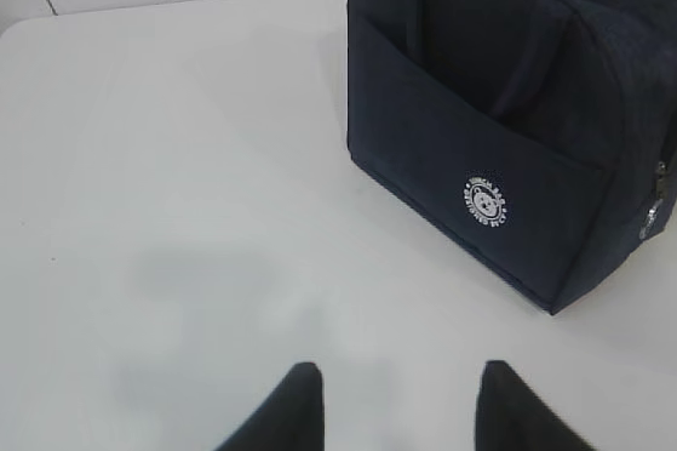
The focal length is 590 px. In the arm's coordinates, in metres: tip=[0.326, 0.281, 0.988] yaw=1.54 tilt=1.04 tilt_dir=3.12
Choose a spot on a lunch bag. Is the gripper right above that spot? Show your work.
Lunch bag: pixel (532, 108)
Going straight down, the gripper lands: below the image
Offset right in the image: about 0.069 m
Offset up in the image: about 0.201 m
Image right, in the arm's axes = (cos(yaw), sin(yaw)) = (cos(1.54), sin(1.54)) = (0.031, 1.000)
Image up, in the arm's axes = (-sin(yaw), cos(yaw)) = (-1.000, 0.031)
Move = offset right * image right + offset up * image up = 0.069 * (0.031, 1.000) + 0.201 * (-1.000, 0.031) = (-0.199, 0.075) m
Target = tip + move = (0.326, 0.281) + (-0.199, 0.075) = (0.127, 0.356) m
Distance to move = sqrt((-0.199)^2 + 0.075^2) = 0.213 m
Lined up (within 0.02 m)? 0.213 >= 0.02, so no
